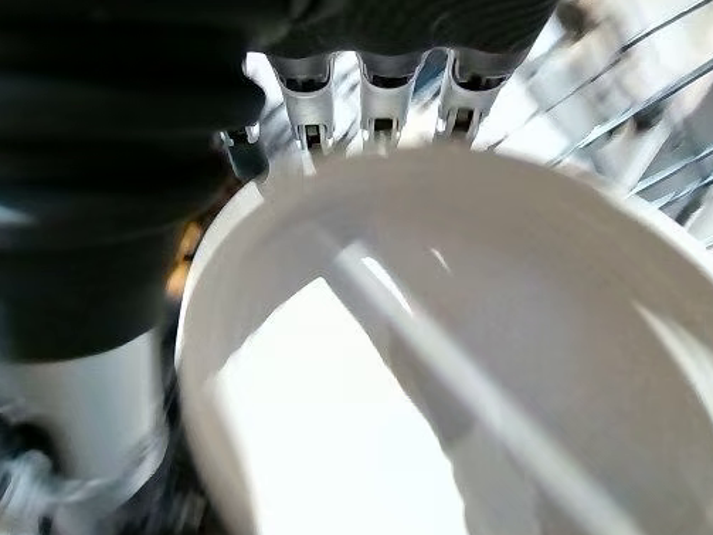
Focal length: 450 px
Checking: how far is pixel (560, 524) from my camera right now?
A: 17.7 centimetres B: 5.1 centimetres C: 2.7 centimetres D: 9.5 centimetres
A: 17.7 centimetres

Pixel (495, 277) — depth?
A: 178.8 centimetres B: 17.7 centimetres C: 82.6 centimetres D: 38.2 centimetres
B: 17.7 centimetres

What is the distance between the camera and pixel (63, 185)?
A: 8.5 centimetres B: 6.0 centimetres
B: 6.0 centimetres

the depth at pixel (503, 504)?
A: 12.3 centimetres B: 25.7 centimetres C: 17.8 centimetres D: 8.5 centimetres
C: 17.8 centimetres

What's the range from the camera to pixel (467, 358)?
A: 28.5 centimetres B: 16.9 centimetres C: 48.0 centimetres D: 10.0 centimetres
B: 16.9 centimetres

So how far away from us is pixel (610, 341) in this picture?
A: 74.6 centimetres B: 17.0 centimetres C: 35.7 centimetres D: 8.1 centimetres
B: 17.0 centimetres

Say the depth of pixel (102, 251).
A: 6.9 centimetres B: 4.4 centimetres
A: 6.9 centimetres

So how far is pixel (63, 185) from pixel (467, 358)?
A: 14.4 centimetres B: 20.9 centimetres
A: 14.4 centimetres

